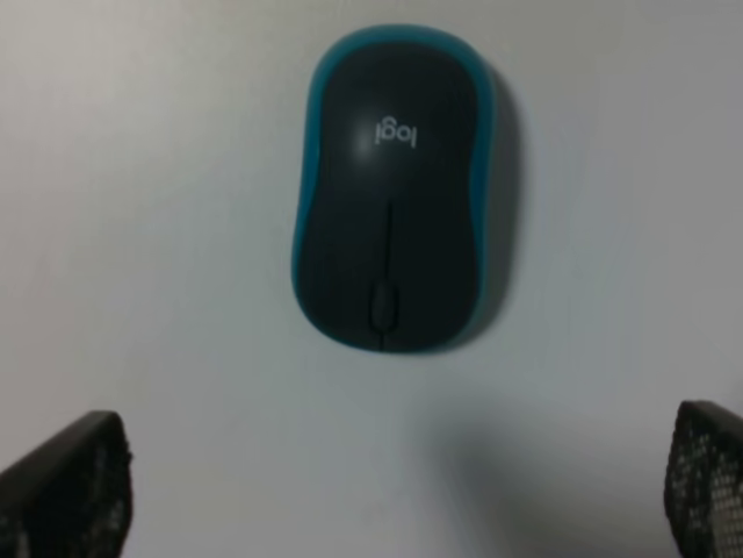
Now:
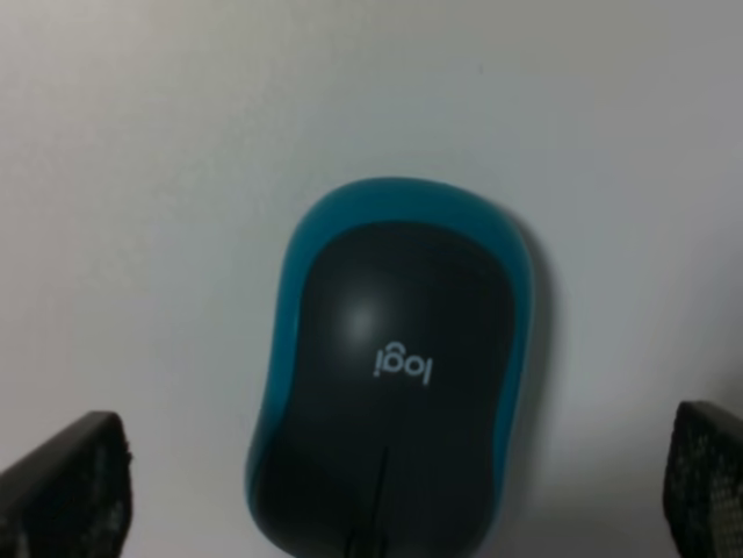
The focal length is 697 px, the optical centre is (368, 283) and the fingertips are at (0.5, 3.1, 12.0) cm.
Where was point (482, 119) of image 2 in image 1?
out of view
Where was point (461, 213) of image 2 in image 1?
[433, 36]
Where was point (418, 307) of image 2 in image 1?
[403, 91]
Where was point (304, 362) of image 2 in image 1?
[326, 148]
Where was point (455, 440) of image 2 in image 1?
[439, 190]
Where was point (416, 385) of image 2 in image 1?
[406, 148]
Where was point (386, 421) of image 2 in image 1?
[387, 179]
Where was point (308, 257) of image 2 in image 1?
[323, 77]
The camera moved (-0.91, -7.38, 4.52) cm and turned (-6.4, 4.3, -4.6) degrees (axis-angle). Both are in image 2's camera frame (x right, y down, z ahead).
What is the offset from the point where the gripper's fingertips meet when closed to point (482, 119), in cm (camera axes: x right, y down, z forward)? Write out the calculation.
In image 1: out of view, so can't triangulate
Depth ≈ 15.8 cm
Right of the camera = (x - centre x) × depth / focal length = (482 - 368) × 15.8 / 697 = 2.6 cm
Down from the camera = (y - centre y) × depth / focal length = (119 - 283) × 15.8 / 697 = -3.7 cm
Offset = (right, down, depth) - fingertips = (2.6, -3.7, 15.8) - (0.5, 3.1, 12.0) = (2.1, -6.8, 3.8) cm
If I closed now, would that point be between the fingertips? no
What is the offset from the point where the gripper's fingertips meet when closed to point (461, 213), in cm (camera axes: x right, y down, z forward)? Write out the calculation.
In image 1: (433, 36)
Lens distortion: small
With the camera's turn undone = (433, 36) rotated by (6.4, -4.3, 4.6) degrees = (406, -50)
Parallax in y = -50 - 213 = -263 px
Pixels from centre = -50 - 283 = -333 px
Depth = (focal length × move down - pixels from centre × move ahead) / parallax = (697 × (-7.38) - (-333) × 4.52) / (-263) = (-5143.86 - (-1505.16)) / (-263) = -3638.7 / (-263) = 13.8 cm
Right of the camera = (x - centre x) × depth / focal length = (461 - 368) × 13.8 / 697 = 1.8 cm
Down from the camera = (y - centre y) × depth / focal length = (213 - 283) × 13.8 / 697 = -1.4 cm
Offset = (right, down, depth) - fingertips = (1.8, -1.4, 13.8) - (0.5, 3.1, 12.0) = (1.3, -4.5, 1.8) cm
If I closed now, would that point be between the fingertips? no
